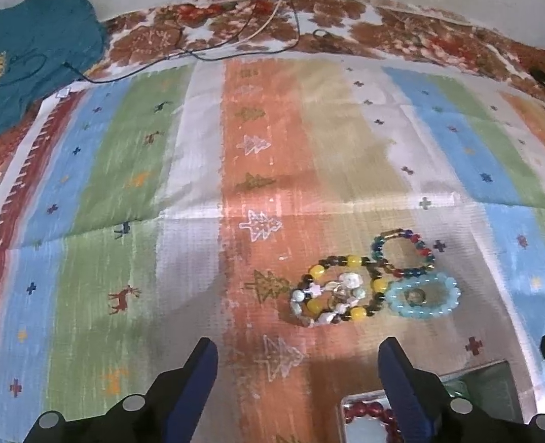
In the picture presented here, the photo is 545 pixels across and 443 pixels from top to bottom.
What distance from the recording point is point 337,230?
318 mm

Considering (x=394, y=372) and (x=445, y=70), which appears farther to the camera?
(x=445, y=70)

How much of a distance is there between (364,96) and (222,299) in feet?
1.35

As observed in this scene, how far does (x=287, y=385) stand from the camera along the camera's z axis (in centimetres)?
22.0

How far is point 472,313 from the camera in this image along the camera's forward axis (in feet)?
0.84

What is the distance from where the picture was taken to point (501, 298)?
0.26m

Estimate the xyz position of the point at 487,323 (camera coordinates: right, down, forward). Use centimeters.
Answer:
(21.8, 9.6, 24.8)

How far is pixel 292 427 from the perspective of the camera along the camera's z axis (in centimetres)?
19.8

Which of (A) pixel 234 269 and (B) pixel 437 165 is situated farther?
(B) pixel 437 165

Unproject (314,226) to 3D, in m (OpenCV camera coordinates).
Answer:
(0.043, 0.005, 0.321)

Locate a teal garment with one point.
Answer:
(33, 48)

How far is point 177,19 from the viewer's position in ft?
2.25

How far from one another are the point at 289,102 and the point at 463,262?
33.4 centimetres

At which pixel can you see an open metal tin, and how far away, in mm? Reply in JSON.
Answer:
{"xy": [469, 383], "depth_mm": 165}

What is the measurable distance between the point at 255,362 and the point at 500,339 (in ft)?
0.80

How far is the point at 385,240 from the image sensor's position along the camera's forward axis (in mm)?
311

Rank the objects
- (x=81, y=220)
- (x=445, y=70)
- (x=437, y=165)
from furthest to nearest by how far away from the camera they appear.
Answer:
(x=445, y=70), (x=437, y=165), (x=81, y=220)

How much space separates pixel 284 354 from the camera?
23.7cm

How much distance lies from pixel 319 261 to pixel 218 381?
0.478 ft
